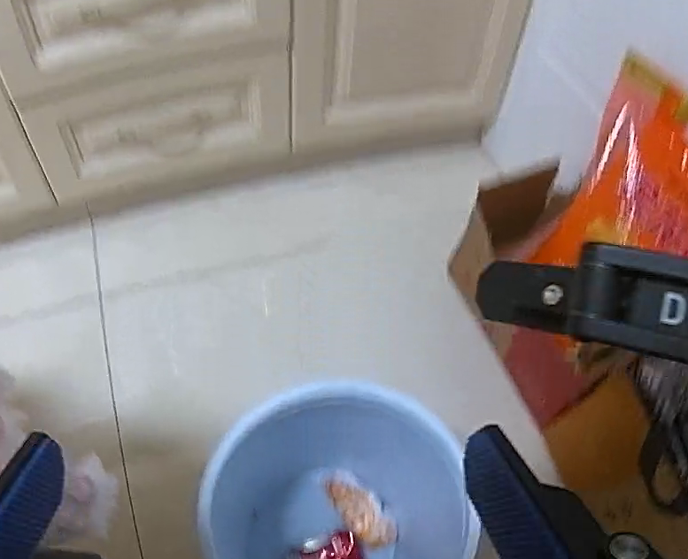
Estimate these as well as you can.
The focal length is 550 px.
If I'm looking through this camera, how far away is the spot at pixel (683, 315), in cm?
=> 10 cm or so.
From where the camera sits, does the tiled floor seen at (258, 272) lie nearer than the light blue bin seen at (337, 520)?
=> no
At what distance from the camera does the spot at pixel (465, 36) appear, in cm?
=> 83 cm.
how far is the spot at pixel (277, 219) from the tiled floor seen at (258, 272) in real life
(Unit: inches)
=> Looks like 5 in.
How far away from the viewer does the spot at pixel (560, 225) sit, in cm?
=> I'd estimate 70 cm.
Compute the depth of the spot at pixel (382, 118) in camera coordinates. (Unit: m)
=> The spot at pixel (382, 118) sits about 0.93 m away.
